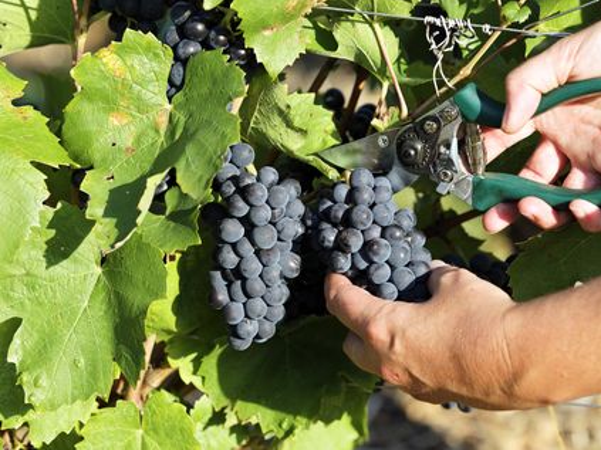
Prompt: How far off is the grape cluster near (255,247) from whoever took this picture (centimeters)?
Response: 100.5

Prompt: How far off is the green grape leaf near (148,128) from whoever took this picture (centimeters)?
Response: 101.5

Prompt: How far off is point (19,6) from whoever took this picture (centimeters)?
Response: 110.5

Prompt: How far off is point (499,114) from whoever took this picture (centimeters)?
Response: 100.4

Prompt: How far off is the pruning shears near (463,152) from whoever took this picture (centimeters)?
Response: 103.1

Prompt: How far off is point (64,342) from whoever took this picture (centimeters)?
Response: 101.1

